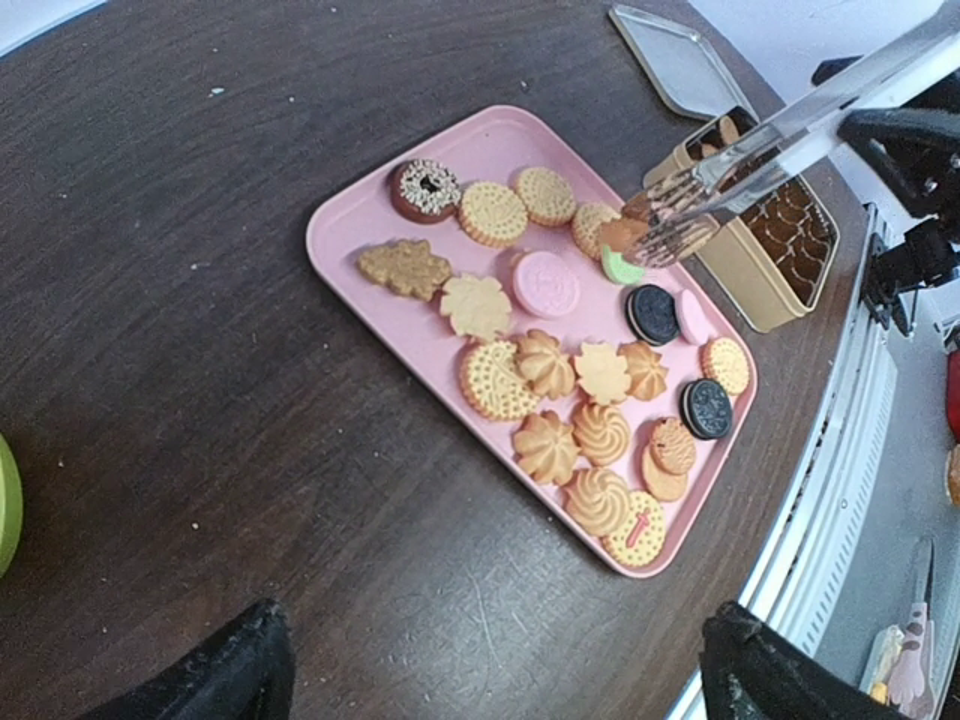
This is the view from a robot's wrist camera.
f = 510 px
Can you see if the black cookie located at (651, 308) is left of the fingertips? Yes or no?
no
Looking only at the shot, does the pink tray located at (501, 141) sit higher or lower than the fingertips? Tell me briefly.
The pink tray located at (501, 141) is higher in the shot.
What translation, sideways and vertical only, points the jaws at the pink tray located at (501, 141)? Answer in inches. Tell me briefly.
Go 0.1 inches to the right and 4.0 inches up.
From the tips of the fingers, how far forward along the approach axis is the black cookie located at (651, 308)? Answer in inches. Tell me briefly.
10.8 inches.
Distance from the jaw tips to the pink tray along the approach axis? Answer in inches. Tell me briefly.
Still 13.1 inches.
